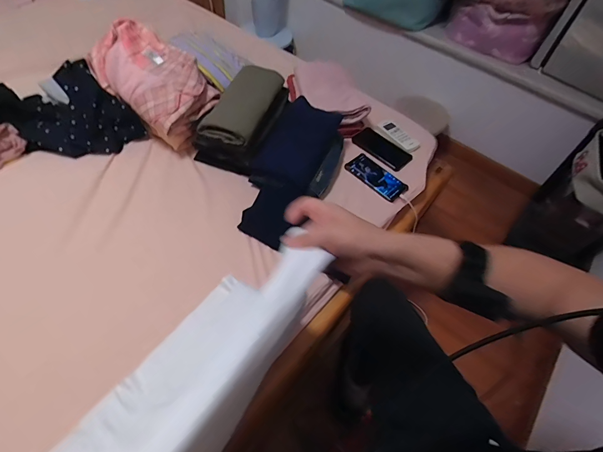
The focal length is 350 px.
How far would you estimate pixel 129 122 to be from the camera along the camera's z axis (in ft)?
3.118

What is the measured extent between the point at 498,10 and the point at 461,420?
1432 mm

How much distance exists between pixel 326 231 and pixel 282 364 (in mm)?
406

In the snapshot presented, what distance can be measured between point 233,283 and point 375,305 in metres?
0.289

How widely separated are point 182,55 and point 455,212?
1.339 metres

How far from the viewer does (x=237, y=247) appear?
2.543 feet

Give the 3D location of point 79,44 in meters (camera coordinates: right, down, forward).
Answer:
(-0.760, -0.621, 1.207)

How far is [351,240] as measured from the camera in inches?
16.73

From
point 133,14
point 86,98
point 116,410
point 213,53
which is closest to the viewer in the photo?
point 116,410

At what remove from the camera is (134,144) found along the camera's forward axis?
967 millimetres

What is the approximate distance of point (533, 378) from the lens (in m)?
0.536

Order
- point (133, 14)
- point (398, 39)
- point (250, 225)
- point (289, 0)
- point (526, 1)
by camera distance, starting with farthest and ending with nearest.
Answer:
1. point (289, 0)
2. point (398, 39)
3. point (133, 14)
4. point (526, 1)
5. point (250, 225)

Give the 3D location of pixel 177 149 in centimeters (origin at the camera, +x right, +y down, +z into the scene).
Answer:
(-33.1, -20.6, 94.4)

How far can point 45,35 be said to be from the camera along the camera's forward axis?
1224mm

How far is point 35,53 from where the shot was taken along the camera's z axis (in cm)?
117.3

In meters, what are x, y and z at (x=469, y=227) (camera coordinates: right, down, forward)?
(0.784, 0.009, 1.644)

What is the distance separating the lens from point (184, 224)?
77.6 cm

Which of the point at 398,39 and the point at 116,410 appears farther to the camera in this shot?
the point at 398,39

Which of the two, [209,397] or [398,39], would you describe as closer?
[209,397]

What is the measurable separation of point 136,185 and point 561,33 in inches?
52.42

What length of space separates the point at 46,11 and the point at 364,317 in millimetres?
1592

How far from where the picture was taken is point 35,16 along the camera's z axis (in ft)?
4.229
